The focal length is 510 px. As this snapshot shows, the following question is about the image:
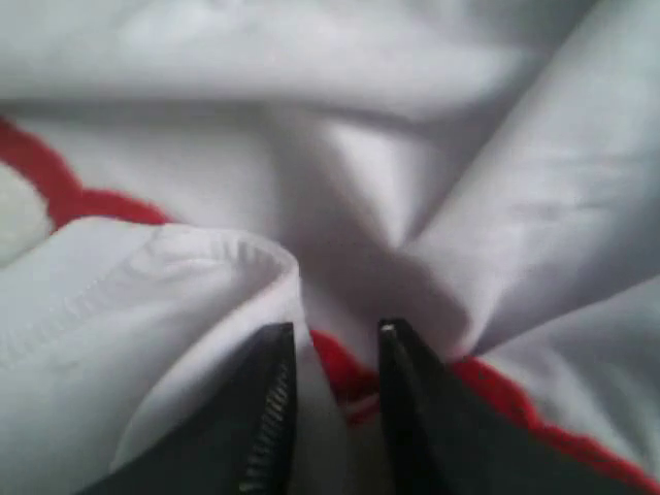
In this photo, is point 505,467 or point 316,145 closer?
point 505,467

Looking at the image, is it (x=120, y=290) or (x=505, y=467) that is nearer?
(x=505, y=467)

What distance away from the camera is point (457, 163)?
0.137m

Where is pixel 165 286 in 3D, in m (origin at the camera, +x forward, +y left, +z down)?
(0.135, 0.043, 0.016)

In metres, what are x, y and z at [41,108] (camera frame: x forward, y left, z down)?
(0.143, 0.080, -0.032)

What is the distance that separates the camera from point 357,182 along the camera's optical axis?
0.446 feet

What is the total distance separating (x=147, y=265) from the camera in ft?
0.441

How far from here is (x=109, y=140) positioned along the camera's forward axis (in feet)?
0.475

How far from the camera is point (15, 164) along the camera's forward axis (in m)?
0.147

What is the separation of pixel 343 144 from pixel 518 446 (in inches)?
3.39

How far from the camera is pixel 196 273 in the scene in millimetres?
137

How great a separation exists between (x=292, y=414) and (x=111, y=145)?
9.0 cm

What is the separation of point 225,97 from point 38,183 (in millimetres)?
61

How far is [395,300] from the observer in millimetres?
145

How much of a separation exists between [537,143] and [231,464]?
10.3cm

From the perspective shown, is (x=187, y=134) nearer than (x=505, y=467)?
No

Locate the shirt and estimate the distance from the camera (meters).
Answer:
(464, 155), 0.136 meters

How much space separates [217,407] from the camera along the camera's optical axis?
0.266 ft
